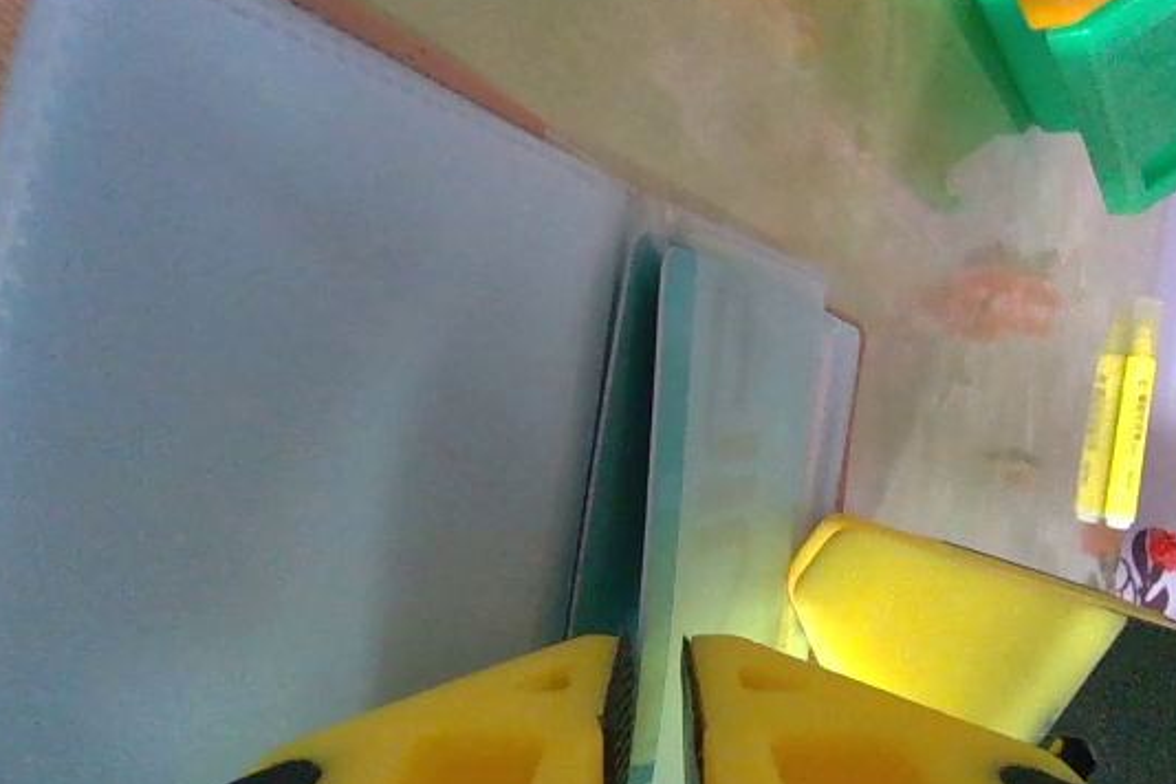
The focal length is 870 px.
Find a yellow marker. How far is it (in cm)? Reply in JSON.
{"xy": [1139, 375], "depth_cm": 49.6}
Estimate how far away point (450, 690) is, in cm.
7.5
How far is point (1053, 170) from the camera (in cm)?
30.6
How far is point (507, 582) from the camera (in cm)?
9.3
